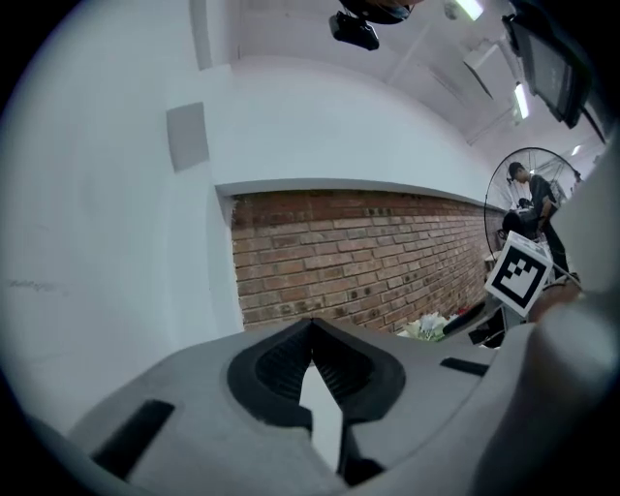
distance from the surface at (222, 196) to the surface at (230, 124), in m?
0.369
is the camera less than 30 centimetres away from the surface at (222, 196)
no
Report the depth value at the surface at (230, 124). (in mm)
519
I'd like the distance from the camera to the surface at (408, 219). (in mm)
861
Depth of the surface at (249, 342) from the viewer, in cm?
7.1
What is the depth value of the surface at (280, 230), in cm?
66.0
